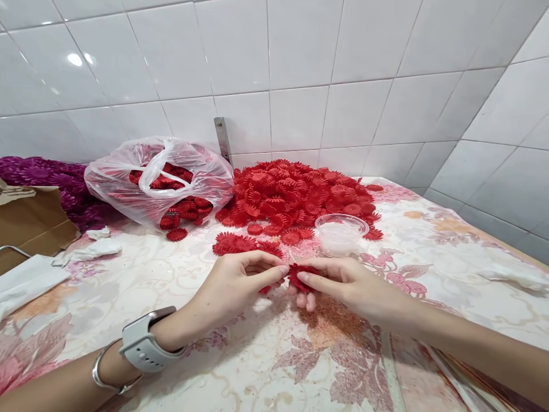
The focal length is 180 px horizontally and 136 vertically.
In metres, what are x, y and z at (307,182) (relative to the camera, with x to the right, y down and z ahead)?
(0.075, -0.073, 0.434)

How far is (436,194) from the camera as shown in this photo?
68.8 cm

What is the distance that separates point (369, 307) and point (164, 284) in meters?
0.256

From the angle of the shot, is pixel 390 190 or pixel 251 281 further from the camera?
pixel 390 190

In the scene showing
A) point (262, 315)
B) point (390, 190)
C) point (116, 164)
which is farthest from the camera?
point (390, 190)

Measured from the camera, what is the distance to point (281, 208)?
39.0 cm

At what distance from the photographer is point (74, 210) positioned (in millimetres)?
358

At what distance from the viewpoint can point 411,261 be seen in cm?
29.7

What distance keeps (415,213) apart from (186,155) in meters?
0.510

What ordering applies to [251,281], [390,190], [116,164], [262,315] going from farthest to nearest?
[390,190] → [116,164] → [262,315] → [251,281]

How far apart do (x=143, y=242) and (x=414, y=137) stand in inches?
31.04

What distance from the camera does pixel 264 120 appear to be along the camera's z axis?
20.20 inches

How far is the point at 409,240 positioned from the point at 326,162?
38.9 centimetres

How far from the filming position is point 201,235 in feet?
1.139

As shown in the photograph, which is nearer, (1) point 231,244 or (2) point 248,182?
(1) point 231,244

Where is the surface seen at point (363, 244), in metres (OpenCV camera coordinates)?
(0.148, 0.086, 0.327)

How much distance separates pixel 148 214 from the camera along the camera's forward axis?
33.7 centimetres

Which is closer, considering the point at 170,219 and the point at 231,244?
the point at 231,244

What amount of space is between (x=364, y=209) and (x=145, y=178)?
1.363 ft

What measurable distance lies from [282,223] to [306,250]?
0.074 meters

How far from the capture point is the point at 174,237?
339 mm

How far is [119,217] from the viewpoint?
406 mm

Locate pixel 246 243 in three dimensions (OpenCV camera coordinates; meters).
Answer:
(-0.046, 0.081, 0.291)
